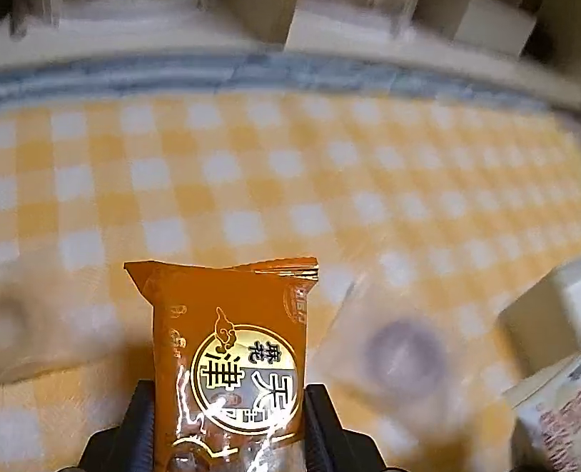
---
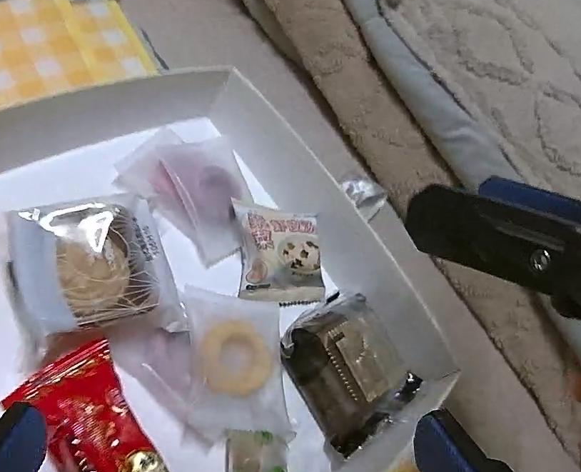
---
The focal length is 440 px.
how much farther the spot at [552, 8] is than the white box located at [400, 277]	15 cm.
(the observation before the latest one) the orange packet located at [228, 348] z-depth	11 cm.
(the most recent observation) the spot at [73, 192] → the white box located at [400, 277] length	20 cm.
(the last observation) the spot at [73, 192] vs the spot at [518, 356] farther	The spot at [518, 356].
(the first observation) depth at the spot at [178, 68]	23 cm.
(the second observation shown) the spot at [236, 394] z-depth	21 cm.
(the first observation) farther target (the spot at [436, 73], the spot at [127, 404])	The spot at [436, 73].
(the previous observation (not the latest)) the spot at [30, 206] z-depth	15 cm.
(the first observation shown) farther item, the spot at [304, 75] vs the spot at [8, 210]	The spot at [304, 75].
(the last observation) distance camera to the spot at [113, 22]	32 cm.
